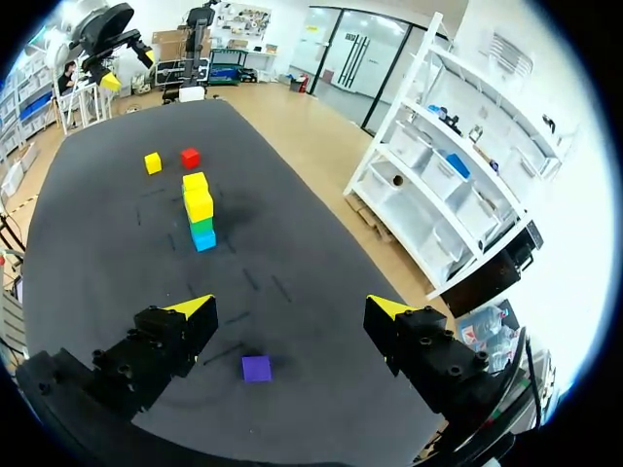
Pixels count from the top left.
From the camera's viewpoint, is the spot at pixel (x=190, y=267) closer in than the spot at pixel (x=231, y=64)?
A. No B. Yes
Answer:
B
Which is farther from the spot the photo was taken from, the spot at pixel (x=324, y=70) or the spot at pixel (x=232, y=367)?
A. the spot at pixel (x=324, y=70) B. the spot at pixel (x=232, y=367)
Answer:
A
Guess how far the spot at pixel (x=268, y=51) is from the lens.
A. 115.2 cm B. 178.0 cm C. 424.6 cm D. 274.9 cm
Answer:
D
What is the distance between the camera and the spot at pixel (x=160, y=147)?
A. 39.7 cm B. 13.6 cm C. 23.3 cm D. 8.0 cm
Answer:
A
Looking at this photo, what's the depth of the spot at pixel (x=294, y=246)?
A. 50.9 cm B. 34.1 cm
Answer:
B
